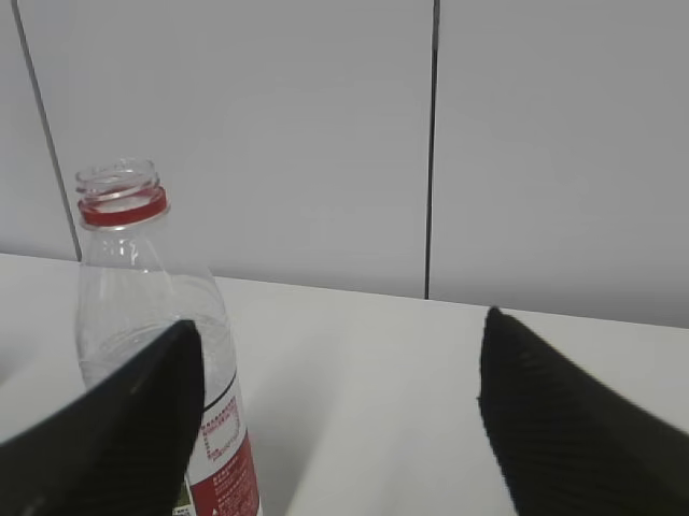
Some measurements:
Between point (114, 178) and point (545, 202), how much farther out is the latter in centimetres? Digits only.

28.8

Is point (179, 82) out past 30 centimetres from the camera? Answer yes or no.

Yes

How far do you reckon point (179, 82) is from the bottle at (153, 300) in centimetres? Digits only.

38.6

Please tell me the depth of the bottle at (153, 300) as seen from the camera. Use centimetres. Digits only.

20.6

